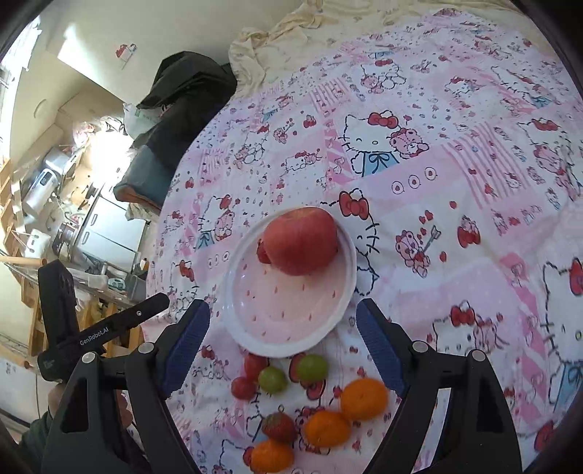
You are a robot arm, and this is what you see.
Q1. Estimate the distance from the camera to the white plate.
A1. 21.1 centimetres.

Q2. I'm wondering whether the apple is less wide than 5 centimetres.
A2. Nope.

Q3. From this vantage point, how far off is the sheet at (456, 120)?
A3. 19.7 centimetres.

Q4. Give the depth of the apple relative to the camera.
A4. 23.0 centimetres.

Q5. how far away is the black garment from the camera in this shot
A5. 84.7 centimetres.

